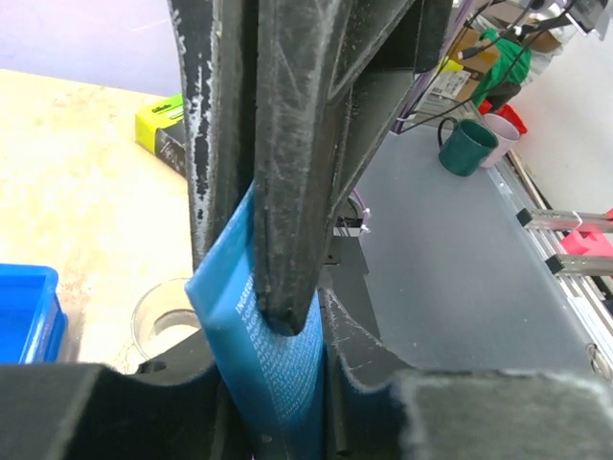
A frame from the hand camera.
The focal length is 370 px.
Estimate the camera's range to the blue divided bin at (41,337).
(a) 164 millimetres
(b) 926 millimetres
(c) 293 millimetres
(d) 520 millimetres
c
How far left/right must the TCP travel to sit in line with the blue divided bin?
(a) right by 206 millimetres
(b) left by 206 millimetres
b
